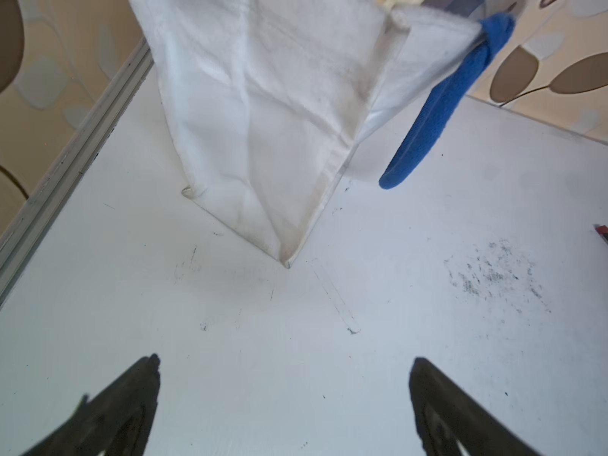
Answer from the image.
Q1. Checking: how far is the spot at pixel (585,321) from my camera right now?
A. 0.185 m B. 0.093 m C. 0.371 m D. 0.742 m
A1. C

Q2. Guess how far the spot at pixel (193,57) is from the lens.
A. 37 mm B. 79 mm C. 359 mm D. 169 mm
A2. D

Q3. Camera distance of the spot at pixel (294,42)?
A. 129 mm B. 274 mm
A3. A

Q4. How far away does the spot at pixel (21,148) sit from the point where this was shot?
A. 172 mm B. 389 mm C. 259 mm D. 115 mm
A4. C

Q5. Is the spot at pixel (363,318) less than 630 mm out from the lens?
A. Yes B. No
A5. A

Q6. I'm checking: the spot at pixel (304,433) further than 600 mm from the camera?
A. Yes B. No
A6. B

